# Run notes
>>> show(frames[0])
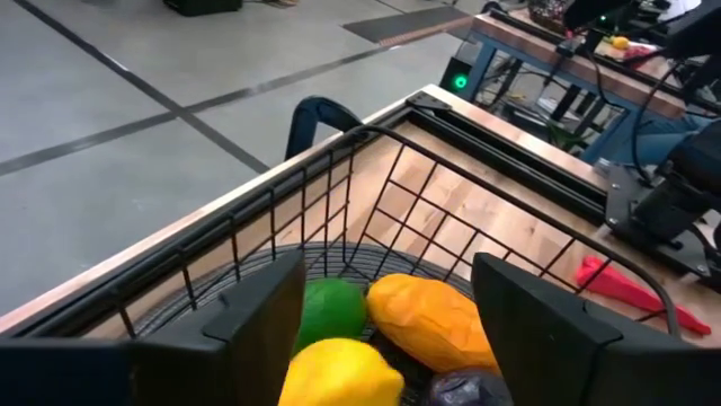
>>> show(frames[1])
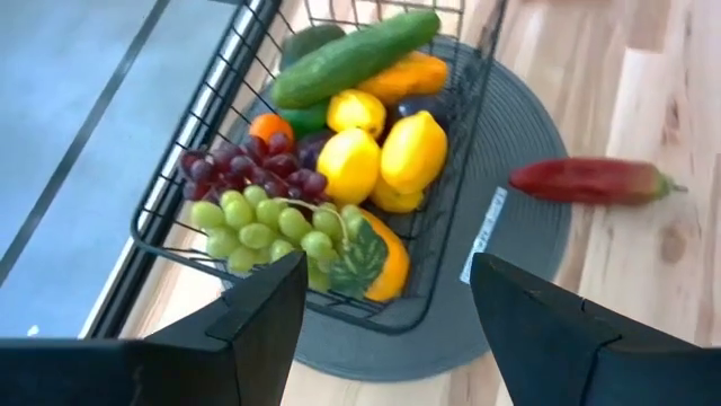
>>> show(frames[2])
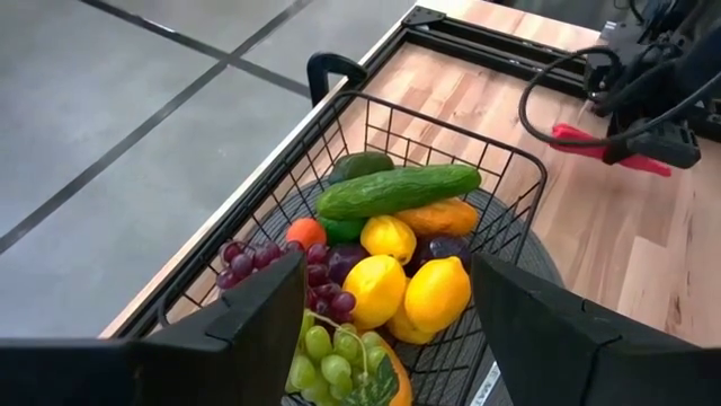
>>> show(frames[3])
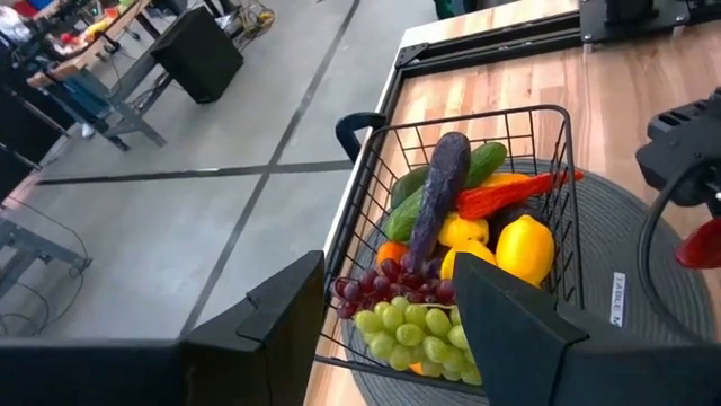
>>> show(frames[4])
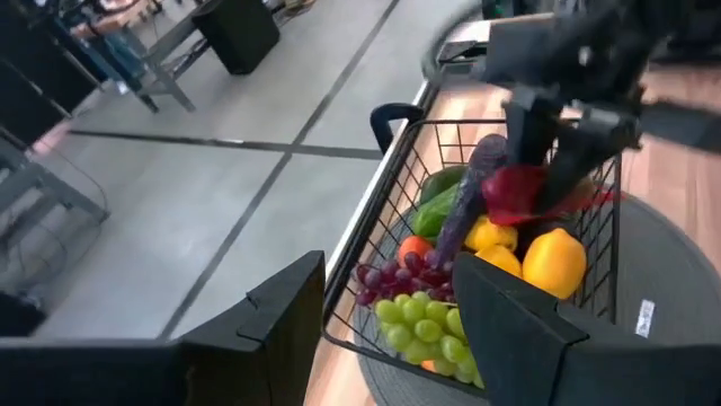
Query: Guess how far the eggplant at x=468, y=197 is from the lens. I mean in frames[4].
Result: That's 0.36 m.
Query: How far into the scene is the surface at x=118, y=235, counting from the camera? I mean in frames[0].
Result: That's 1.25 m.
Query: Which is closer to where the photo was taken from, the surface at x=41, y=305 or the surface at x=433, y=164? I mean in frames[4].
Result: The surface at x=433, y=164 is nearer the lens.
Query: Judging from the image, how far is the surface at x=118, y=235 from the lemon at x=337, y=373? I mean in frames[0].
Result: Straight line: 1.34 m.
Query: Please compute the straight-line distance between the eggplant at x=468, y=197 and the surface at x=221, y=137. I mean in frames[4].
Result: About 2.64 m, straight-line.
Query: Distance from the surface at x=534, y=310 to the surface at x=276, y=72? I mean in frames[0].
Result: It's about 2.64 m.
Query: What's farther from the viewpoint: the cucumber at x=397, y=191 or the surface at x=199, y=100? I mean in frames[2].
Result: The surface at x=199, y=100 is more distant.
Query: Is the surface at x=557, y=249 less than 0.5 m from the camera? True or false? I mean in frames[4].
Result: true
